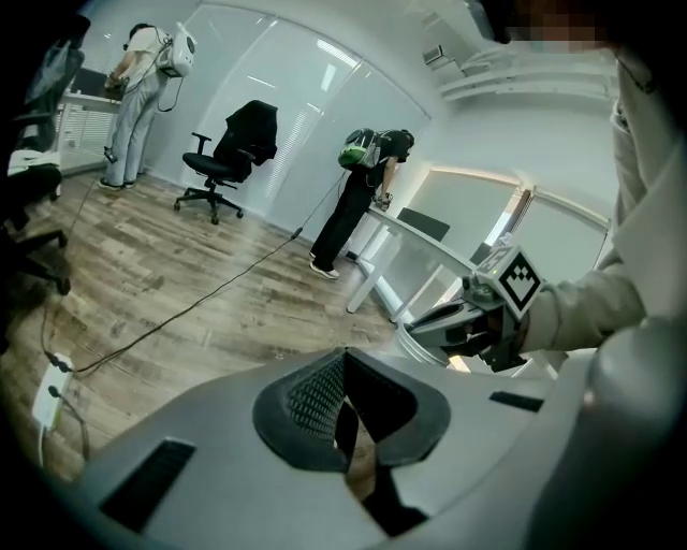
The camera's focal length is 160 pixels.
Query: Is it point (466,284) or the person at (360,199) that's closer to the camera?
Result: point (466,284)
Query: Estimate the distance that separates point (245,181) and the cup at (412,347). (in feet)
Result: 7.1 ft
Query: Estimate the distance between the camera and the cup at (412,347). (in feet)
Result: 0.6 ft
